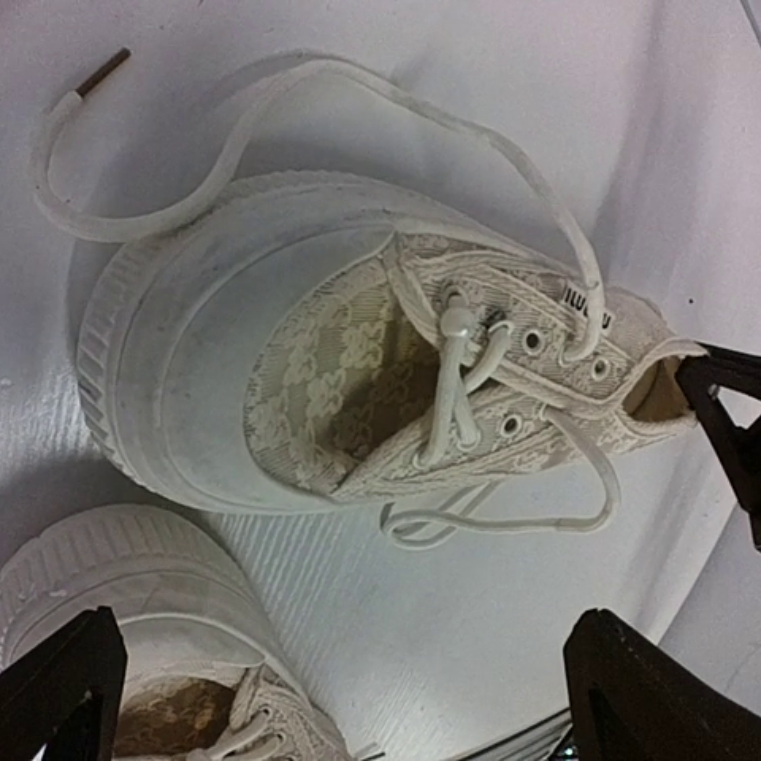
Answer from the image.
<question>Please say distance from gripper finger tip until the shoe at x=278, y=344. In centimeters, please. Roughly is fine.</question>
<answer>The fingertips are 6 cm from the shoe at x=278, y=344.</answer>
